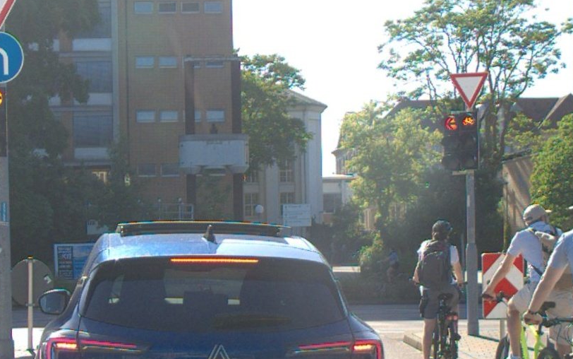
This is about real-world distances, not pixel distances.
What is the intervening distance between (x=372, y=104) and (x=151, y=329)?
6868 centimetres

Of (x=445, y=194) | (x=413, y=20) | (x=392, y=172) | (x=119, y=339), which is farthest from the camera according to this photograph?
(x=392, y=172)

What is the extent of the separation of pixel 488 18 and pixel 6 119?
28717 mm

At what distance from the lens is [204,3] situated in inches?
3160

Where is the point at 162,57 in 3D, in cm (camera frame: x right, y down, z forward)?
(-871, -811, 7982)

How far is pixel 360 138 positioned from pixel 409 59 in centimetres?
1006

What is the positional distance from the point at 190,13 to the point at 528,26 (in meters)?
23.3

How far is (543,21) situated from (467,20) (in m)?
6.68

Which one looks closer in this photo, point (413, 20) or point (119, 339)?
point (119, 339)

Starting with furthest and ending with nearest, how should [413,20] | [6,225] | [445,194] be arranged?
[413,20], [6,225], [445,194]

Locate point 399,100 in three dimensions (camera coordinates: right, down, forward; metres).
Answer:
(6.91, -4.61, 71.58)

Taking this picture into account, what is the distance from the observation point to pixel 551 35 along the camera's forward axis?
70.0 meters

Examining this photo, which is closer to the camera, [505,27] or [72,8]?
[72,8]

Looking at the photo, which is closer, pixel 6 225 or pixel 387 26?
pixel 6 225

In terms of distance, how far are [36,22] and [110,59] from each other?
26.0 m

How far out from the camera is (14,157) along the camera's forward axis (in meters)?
52.4

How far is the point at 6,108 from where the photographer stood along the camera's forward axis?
176 ft

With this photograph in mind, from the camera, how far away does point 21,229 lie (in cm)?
5265

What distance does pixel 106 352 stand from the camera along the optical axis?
4.85m

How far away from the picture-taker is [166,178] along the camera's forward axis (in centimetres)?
7925

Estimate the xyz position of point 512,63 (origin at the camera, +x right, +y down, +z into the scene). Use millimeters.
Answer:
(12992, -6315, 67308)

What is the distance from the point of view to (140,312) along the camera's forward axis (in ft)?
16.2

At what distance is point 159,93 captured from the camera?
7953 centimetres
